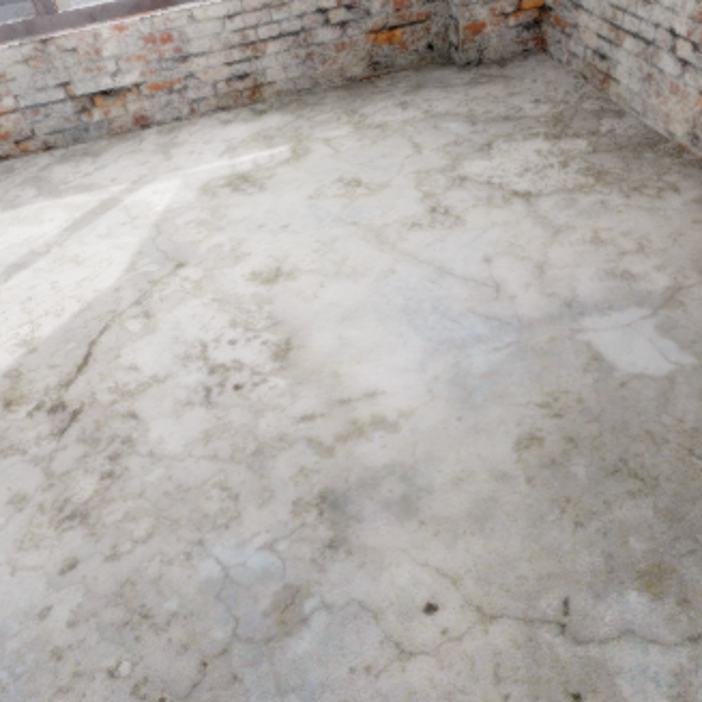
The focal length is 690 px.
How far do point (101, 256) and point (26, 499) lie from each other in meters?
1.56

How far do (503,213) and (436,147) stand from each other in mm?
831

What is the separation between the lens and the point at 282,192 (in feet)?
12.7

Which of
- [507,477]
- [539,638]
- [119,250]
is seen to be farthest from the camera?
[119,250]

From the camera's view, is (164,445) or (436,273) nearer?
(164,445)

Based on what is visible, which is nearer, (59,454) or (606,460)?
(606,460)

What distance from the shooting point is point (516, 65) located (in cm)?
480

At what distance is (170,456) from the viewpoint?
2512 millimetres

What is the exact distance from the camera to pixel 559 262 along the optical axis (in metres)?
3.11

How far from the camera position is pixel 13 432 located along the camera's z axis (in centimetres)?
269

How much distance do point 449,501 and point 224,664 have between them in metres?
0.85

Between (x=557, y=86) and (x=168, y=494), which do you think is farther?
(x=557, y=86)

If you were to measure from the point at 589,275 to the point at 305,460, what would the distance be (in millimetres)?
1507

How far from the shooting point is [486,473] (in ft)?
7.58

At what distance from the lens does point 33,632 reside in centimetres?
205

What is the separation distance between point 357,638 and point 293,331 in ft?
4.54

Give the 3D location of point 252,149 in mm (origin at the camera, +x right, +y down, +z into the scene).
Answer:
(-633, -1279, 4324)

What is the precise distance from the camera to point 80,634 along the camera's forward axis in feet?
6.66

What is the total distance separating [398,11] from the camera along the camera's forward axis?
4.70m

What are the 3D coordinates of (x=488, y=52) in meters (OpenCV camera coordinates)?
(0.95, -2.09, 4.84)

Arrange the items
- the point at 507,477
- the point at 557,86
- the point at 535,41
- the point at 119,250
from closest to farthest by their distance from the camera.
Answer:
1. the point at 507,477
2. the point at 119,250
3. the point at 557,86
4. the point at 535,41

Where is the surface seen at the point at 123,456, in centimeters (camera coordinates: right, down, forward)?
(-85, 39, 254)

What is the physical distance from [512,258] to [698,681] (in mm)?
1886
